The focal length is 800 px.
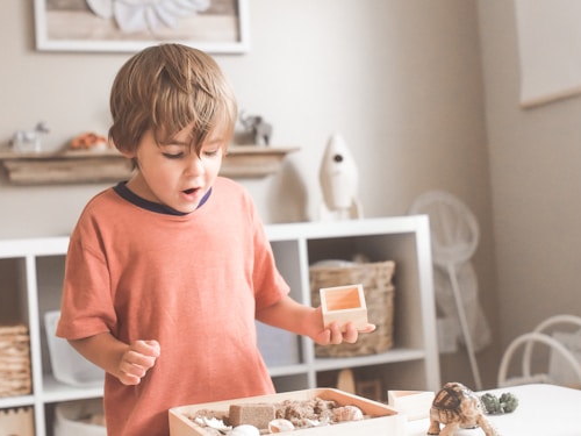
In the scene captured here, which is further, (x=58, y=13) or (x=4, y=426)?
(x=58, y=13)

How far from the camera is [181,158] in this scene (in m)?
1.01

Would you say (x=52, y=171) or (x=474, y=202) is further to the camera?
(x=474, y=202)

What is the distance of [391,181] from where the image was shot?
2722 millimetres

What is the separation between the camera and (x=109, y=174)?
2.36 meters

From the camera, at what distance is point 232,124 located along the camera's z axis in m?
1.03

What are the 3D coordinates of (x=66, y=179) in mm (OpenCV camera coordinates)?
(-656, -113, 2328)

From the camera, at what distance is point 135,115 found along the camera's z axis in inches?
39.0

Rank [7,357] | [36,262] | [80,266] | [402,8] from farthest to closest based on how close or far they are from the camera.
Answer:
[402,8] → [36,262] → [7,357] → [80,266]

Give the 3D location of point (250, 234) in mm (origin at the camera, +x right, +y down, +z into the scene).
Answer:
(-59, 24, 1189)

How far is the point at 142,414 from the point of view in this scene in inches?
41.1

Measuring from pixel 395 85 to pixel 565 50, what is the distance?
58 centimetres

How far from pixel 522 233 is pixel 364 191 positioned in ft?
1.73

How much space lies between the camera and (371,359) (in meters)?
2.31

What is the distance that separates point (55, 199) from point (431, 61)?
1.35 m

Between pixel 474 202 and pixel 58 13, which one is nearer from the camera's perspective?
pixel 58 13

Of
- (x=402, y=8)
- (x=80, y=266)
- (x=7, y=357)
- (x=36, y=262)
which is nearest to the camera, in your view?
(x=80, y=266)

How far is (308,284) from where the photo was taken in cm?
224

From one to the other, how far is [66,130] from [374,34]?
1.08 meters

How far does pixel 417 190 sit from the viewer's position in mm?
2751

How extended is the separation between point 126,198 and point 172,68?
0.20m

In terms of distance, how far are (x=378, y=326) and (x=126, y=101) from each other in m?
1.47

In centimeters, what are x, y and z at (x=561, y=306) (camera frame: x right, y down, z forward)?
(82, 27, 248)
